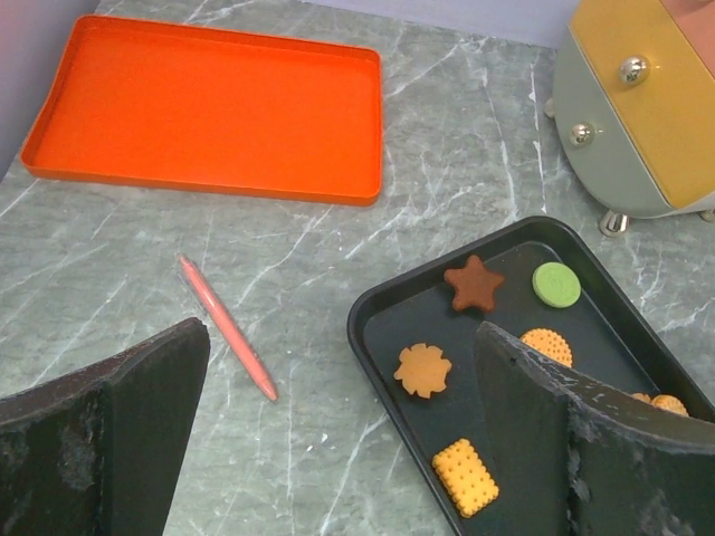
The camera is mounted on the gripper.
Input: Quick one: fingertip distance to the green round?
(1) 34.4cm
(2) 124.9cm
(3) 65.6cm
(4) 18.1cm
Output: (1) 34.4cm
Input: The baking tray at pixel (190,106) closer than 17cm to the fingertips?
(1) Yes
(2) No
Output: (2) No
Input: How far away along the pointing direction is the star at pixel (473,279) from the gripper fingertips?
(1) 17.8cm
(2) 10.0cm
(3) 31.6cm
(4) 56.2cm
Output: (1) 17.8cm
Input: I need to line up with the star at pixel (473,279). How far sideways?
(1) left: 10.3cm
(2) right: 10.3cm
Output: (2) right: 10.3cm
